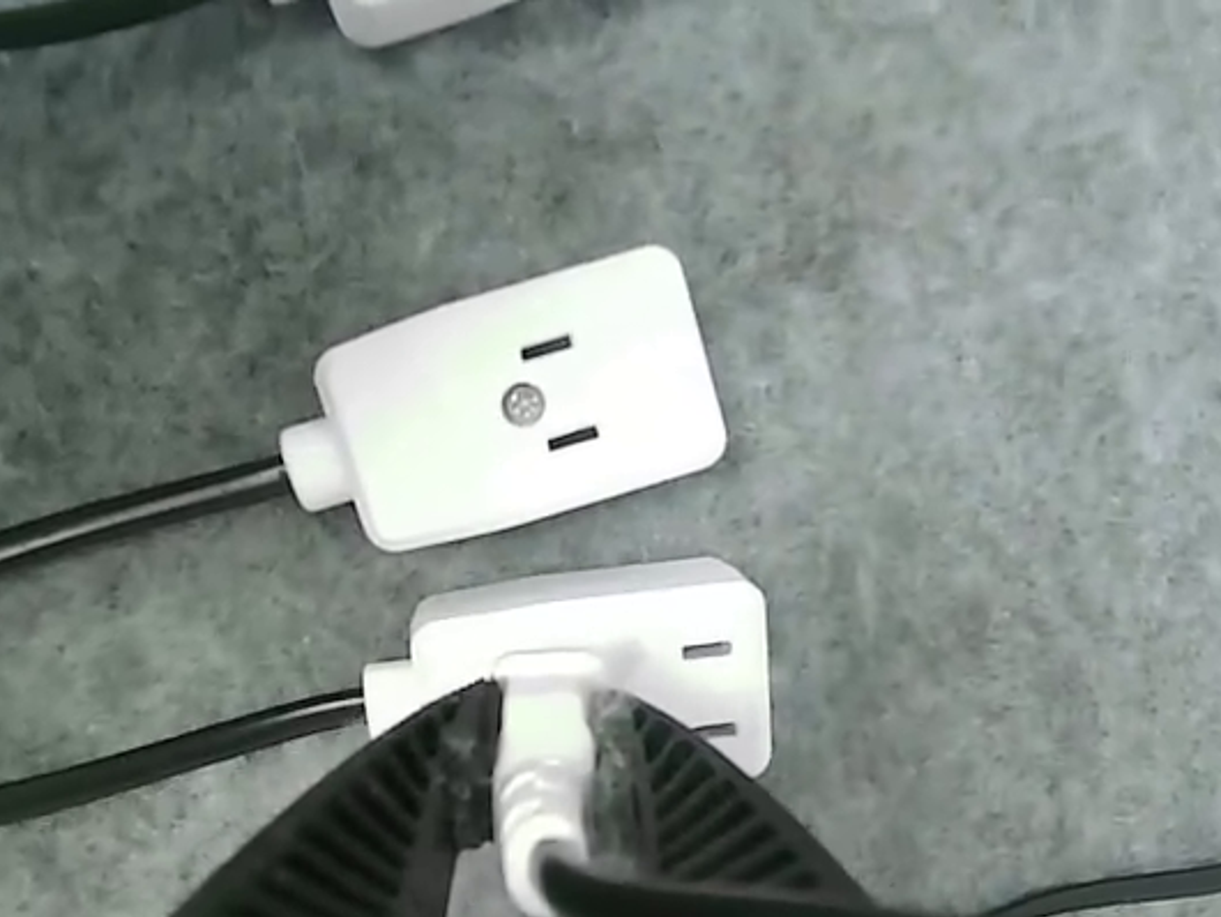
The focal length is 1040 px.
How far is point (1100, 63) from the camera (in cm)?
16.2
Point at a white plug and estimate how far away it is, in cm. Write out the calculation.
Position in the image: (556, 392)
Opposite edges: (289, 473), (704, 349)
Size in pixels = sqrt((704 - 289)^2 + (473 - 349)^2) = 433 px
True size: about 5.5 cm
Depth = focal length * true size / size in pixels = 1040 * 5.5 / 433 = 13.2 cm
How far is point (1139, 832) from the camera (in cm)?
18.0
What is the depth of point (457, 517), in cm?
12.9
